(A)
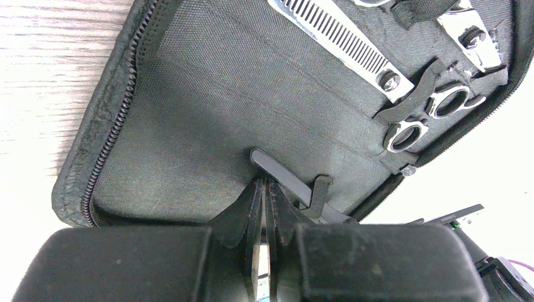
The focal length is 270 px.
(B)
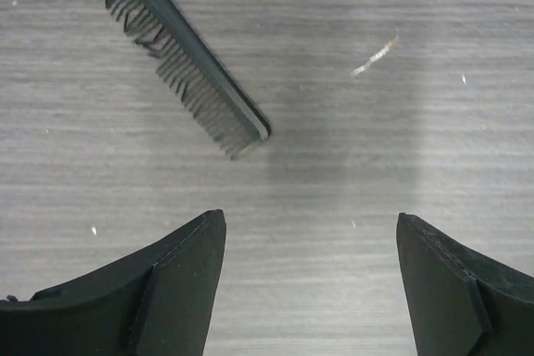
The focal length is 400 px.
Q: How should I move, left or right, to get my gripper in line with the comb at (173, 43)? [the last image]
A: Left.
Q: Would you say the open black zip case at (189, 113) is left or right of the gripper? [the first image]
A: Left.
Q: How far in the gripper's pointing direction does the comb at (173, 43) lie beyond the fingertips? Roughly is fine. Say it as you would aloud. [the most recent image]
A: Eight centimetres.
